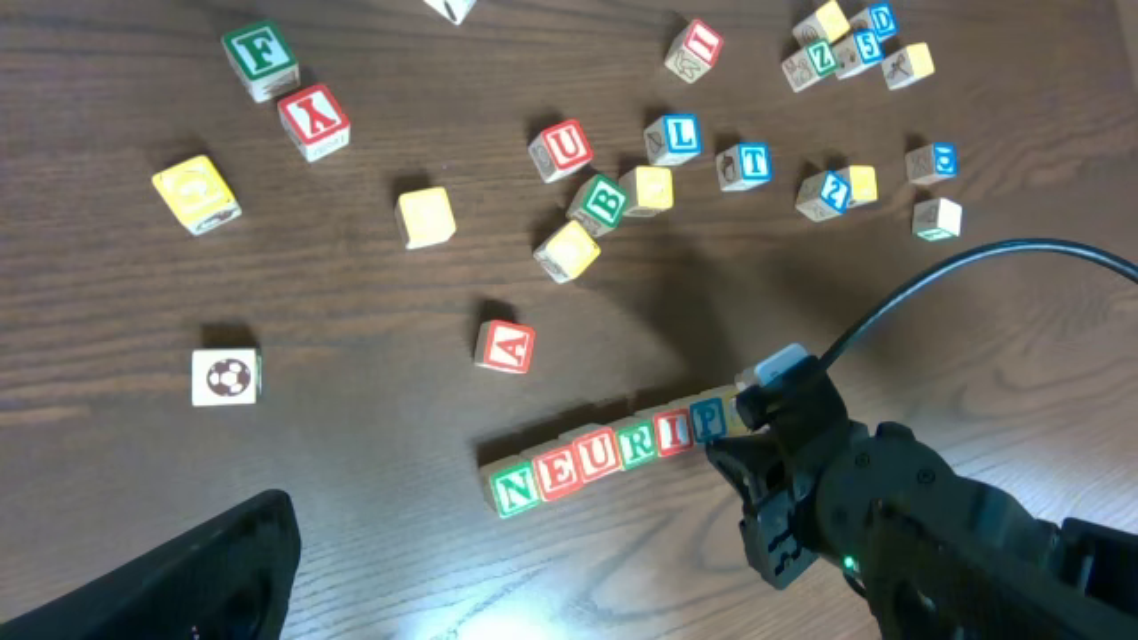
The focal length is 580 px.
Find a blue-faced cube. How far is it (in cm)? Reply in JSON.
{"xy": [673, 141], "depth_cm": 43.6}
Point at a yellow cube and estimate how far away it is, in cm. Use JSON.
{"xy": [424, 216], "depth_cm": 36.2}
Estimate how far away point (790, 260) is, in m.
0.510
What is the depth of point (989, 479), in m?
0.590
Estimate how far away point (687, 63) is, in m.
0.463
